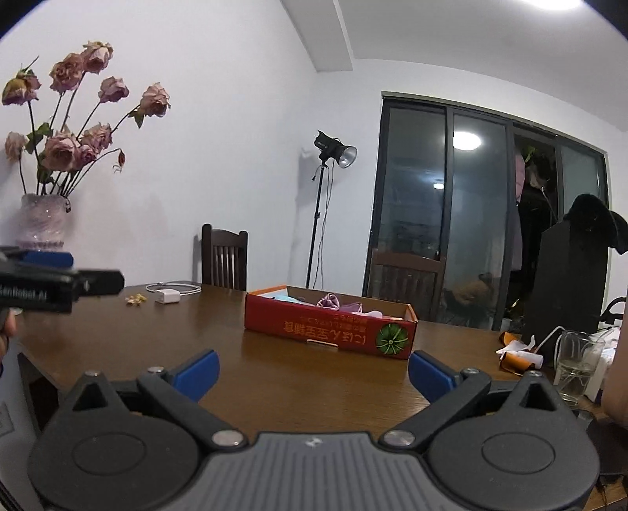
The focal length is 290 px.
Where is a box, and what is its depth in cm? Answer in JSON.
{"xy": [389, 337], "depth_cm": 49.8}
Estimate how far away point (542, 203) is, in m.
2.262
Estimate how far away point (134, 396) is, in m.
0.075
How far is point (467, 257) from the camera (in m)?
2.148
